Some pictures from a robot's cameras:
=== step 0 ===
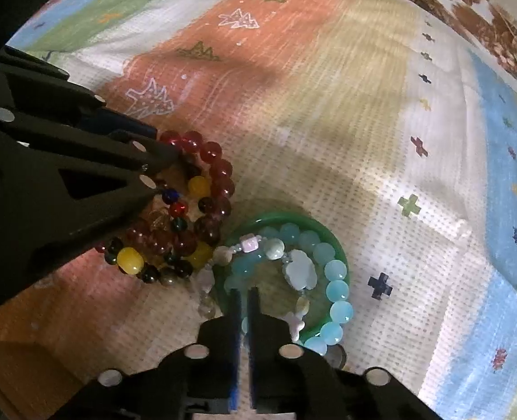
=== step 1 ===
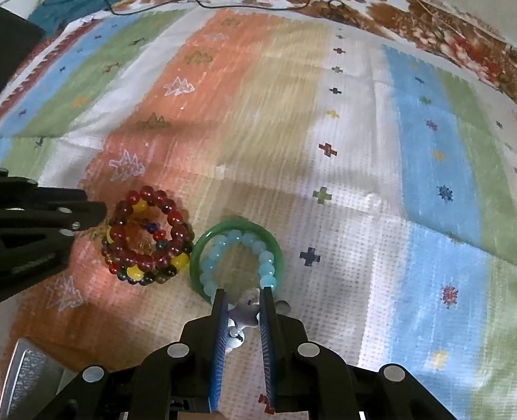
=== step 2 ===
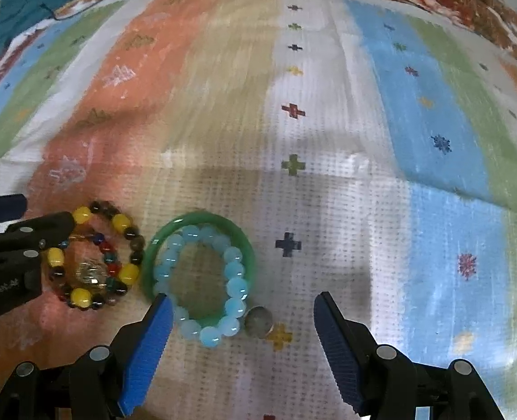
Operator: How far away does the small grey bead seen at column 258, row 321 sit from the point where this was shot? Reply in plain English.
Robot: Seen from the camera, the small grey bead seen at column 258, row 321 lies at a depth of 151 millimeters.
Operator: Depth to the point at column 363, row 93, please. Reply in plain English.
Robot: In this image, the depth of the point at column 363, row 93 is roughly 233 millimeters.
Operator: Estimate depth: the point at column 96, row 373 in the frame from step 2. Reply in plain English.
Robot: From the lens, the point at column 96, row 373 in the frame from step 2 is about 59 millimeters away.
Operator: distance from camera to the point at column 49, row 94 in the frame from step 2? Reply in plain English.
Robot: Looking through the camera, the point at column 49, row 94 in the frame from step 2 is about 251 millimeters away.
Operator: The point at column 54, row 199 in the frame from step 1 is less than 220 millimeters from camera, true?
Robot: Yes
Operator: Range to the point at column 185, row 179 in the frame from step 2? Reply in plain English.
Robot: The camera depth at the point at column 185, row 179 in the frame from step 2 is 193 millimeters.
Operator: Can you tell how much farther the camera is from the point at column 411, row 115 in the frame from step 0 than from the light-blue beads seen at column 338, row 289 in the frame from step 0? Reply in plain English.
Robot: The depth offset of the point at column 411, row 115 in the frame from step 0 relative to the light-blue beads seen at column 338, row 289 in the frame from step 0 is 66 millimeters.
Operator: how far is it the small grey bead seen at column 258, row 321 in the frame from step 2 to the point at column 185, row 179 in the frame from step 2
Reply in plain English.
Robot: From the small grey bead seen at column 258, row 321 in the frame from step 2 to the point at column 185, row 179 in the frame from step 2 it is 109 millimeters.
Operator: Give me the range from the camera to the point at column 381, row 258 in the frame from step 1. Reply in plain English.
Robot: The camera sees the point at column 381, row 258 in the frame from step 1 at a depth of 214 millimeters.
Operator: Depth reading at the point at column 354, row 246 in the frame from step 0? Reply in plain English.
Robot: As far as I can tell, the point at column 354, row 246 in the frame from step 0 is 153 millimeters from the camera.
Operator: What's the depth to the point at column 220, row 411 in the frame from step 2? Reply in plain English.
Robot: The estimated depth of the point at column 220, row 411 in the frame from step 2 from the camera is 128 millimeters.
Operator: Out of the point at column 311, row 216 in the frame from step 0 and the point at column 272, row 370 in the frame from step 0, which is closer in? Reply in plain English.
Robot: Of the point at column 272, row 370 in the frame from step 0 and the point at column 311, row 216 in the frame from step 0, the one nearer the lens is the point at column 272, row 370 in the frame from step 0.
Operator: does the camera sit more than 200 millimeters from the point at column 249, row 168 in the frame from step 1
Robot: Yes
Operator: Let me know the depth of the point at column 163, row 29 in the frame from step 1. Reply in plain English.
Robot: The depth of the point at column 163, row 29 in the frame from step 1 is 400 millimeters.
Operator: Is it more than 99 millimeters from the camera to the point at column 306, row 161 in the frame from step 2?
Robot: Yes
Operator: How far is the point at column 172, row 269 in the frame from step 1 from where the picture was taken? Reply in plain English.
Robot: From the lens, the point at column 172, row 269 in the frame from step 1 is about 205 millimeters away.
